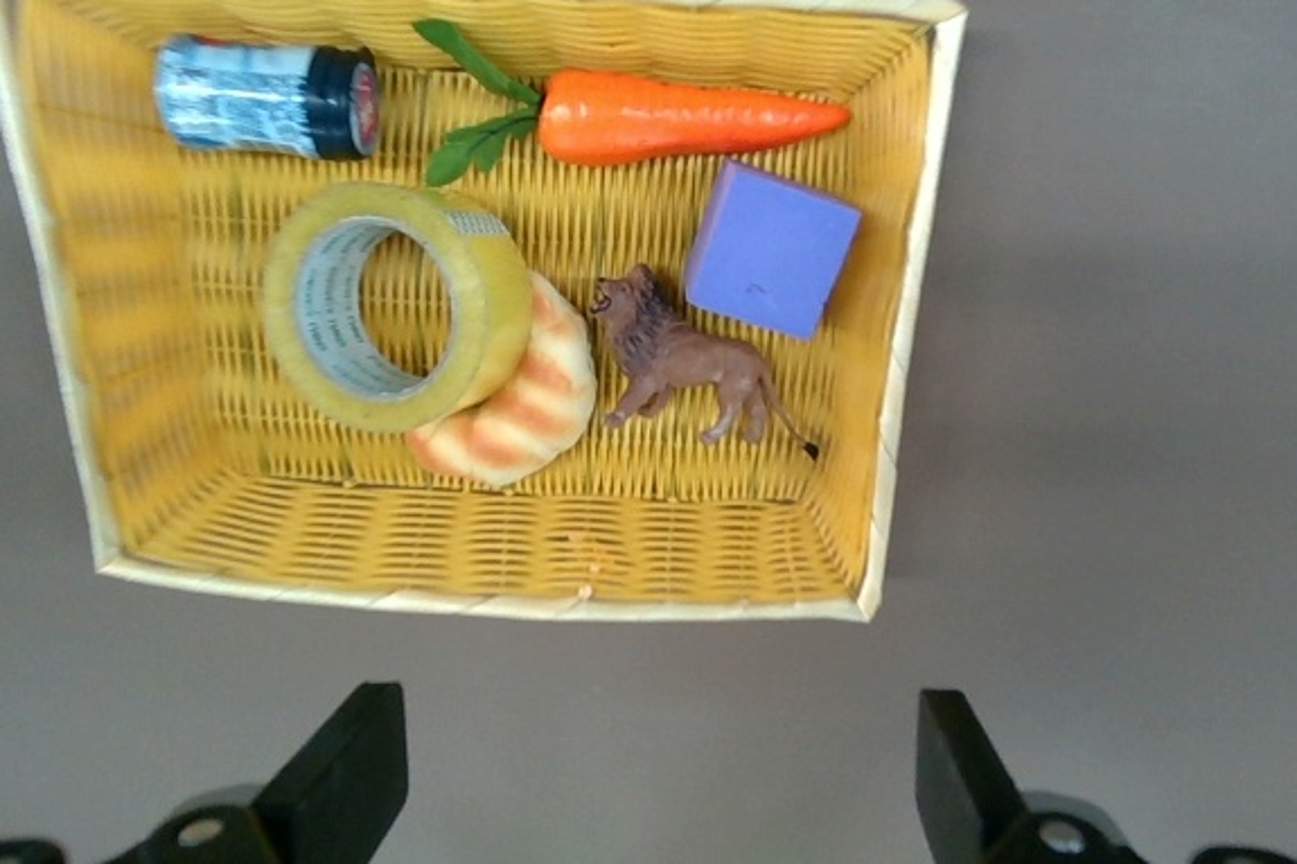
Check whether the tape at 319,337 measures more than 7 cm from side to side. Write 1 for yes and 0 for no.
1
